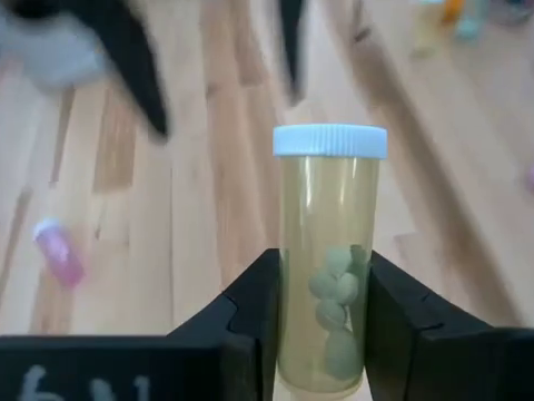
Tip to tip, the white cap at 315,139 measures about 26 mm.
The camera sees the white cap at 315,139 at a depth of 77 mm.
